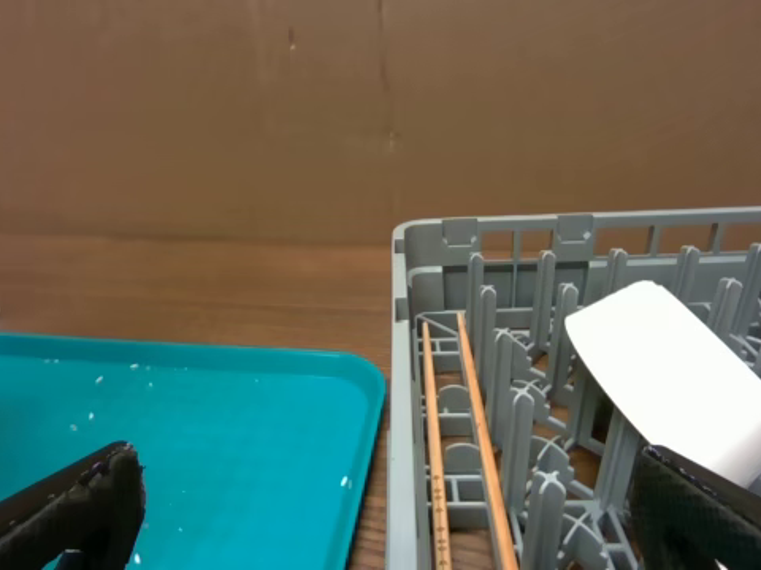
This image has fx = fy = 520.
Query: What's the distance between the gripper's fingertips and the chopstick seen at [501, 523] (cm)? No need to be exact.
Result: 17 centimetres from the fingertips.
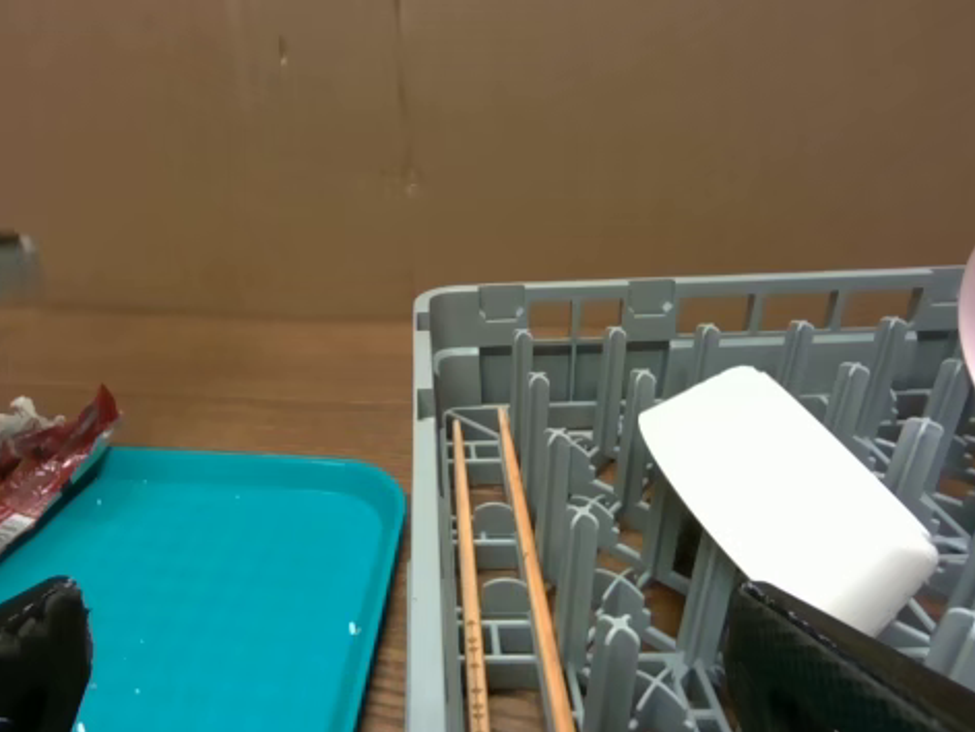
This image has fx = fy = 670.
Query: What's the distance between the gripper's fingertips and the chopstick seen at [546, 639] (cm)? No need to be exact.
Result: 19 centimetres from the fingertips.
